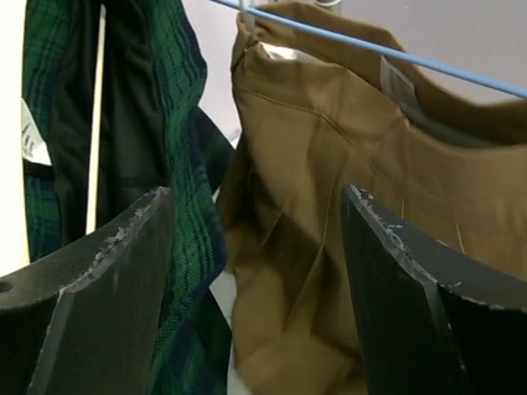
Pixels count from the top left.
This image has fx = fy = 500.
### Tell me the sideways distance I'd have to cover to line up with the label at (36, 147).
5.0 inches to the left.

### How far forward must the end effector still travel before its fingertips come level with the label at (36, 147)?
Around 3.8 inches.

